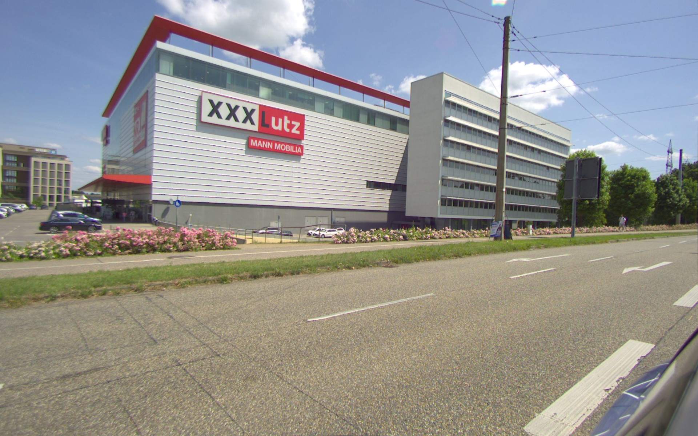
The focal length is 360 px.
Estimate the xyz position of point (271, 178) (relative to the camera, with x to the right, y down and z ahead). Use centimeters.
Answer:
(-1235, -578, 6143)

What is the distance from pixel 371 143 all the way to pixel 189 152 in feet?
120

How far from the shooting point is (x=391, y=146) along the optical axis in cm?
7922

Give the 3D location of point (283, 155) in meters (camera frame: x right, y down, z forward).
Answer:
(-10.58, -9.72, 62.67)

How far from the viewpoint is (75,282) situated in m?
6.68

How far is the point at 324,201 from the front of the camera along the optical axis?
68.5 meters

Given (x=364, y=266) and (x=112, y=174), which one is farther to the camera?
(x=112, y=174)

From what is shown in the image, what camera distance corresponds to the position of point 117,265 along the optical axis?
8.81m

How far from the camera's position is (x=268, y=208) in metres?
61.5

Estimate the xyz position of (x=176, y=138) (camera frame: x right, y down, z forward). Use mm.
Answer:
(-24089, -10377, 51853)

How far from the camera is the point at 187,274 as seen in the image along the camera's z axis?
25.1 feet

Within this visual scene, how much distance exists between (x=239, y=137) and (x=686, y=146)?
67669mm

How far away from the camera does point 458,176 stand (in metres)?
64.3

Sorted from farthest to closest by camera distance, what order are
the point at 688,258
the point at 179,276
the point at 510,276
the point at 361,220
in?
the point at 361,220 → the point at 688,258 → the point at 510,276 → the point at 179,276

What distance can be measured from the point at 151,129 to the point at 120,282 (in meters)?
50.4

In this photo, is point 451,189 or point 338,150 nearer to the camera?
point 451,189

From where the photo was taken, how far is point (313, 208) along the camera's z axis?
220ft

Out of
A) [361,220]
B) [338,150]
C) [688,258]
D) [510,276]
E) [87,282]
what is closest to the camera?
[87,282]

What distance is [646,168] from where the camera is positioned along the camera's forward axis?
42.7m

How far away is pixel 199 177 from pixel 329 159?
24495mm

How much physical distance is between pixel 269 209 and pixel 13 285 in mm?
55833

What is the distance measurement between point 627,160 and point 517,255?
41517 millimetres
